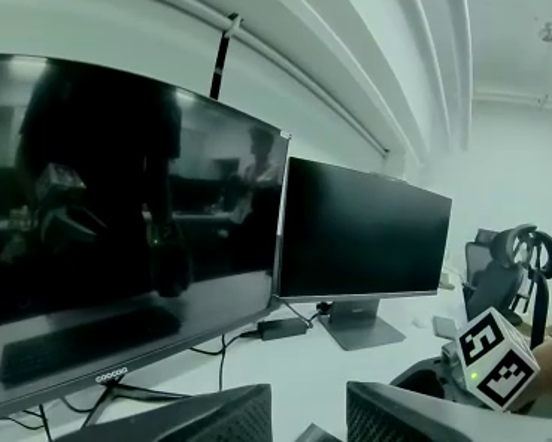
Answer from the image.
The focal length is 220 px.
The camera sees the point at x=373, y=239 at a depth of 54 cm.
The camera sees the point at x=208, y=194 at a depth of 33 cm.
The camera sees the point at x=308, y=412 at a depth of 28 cm.
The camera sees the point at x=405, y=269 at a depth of 57 cm.
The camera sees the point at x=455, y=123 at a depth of 155 cm.
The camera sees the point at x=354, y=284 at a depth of 53 cm.
